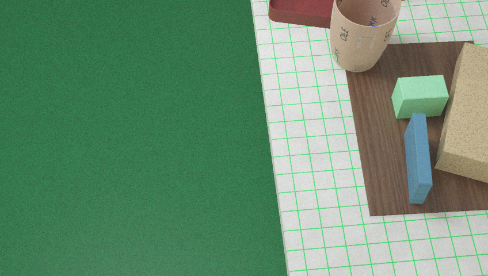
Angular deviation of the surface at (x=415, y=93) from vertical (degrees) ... 90
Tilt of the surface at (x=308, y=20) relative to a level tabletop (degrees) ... 90
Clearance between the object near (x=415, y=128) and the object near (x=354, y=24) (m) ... 0.112
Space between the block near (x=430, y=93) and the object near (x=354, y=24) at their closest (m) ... 0.050
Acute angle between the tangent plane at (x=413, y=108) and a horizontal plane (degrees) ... 90
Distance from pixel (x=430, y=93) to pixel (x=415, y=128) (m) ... 0.069
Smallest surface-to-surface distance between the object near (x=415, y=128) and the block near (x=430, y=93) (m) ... 0.027
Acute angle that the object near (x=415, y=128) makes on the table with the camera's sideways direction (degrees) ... 88
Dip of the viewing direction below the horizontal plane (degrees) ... 60
